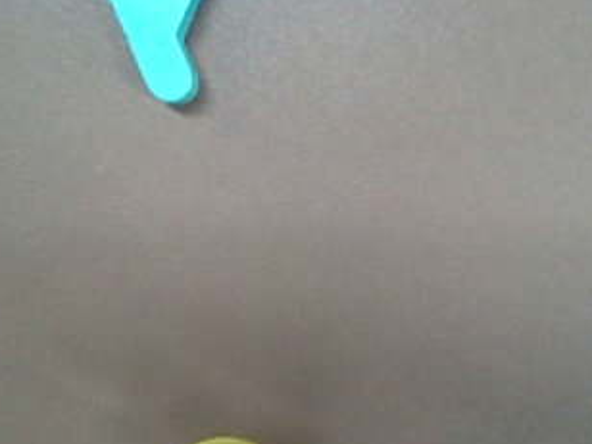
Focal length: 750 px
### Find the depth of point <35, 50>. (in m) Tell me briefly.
0.143 m.

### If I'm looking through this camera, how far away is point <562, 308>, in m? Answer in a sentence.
The camera is 0.144 m from point <562, 308>.

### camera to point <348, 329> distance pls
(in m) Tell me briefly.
0.147 m.

